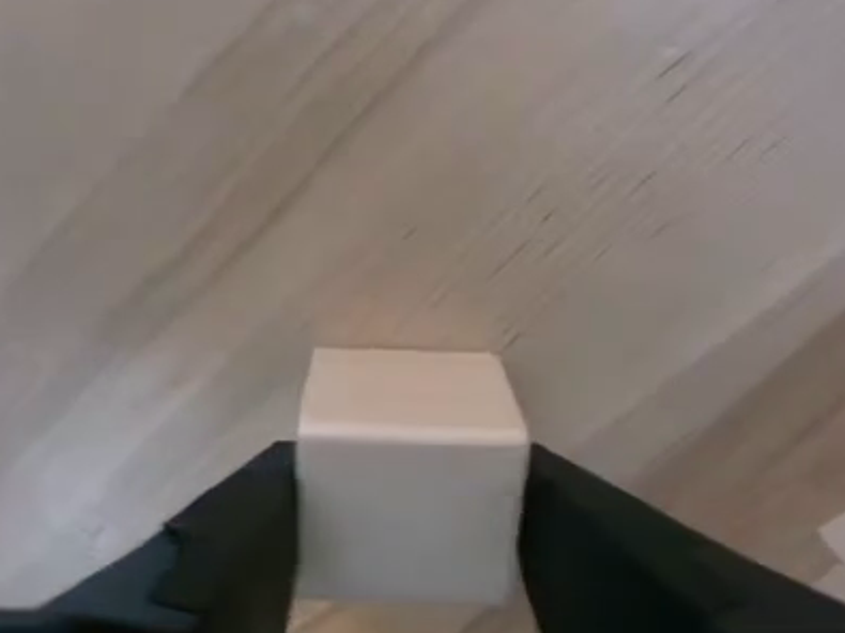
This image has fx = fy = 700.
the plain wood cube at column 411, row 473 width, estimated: 0.031 metres
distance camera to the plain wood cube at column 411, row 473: 0.095 metres
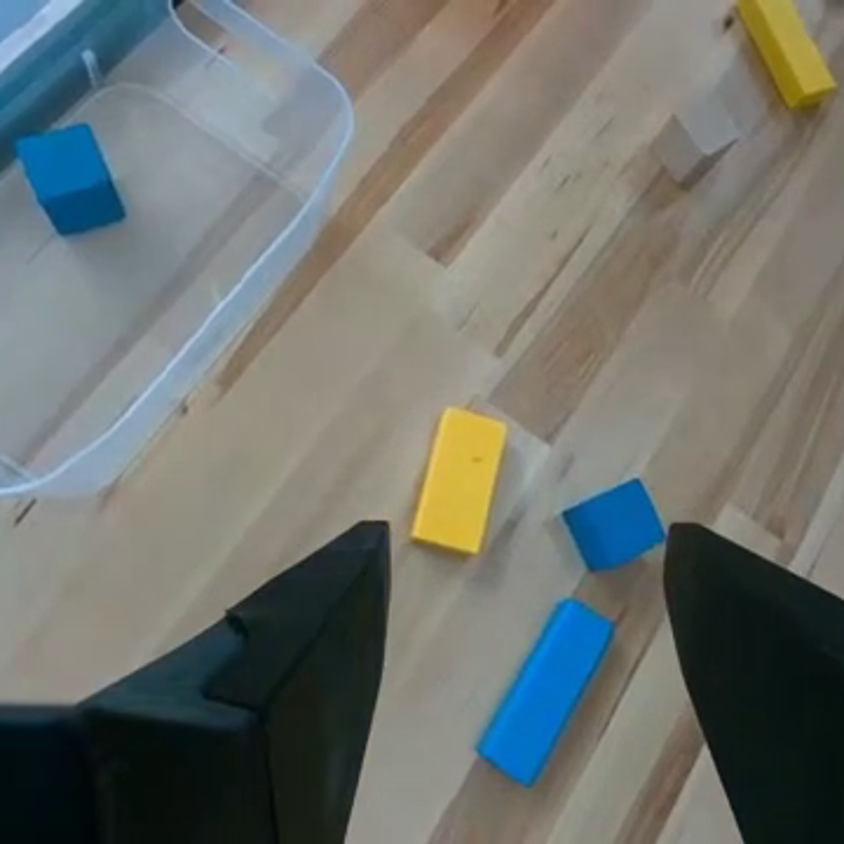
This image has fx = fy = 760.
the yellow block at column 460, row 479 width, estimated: 0.032 metres
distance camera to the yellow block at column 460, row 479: 0.332 metres
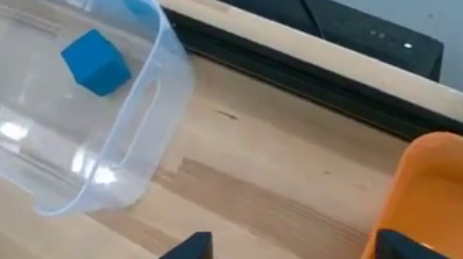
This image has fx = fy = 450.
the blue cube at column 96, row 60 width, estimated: 0.037 metres
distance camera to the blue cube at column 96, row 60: 0.306 metres
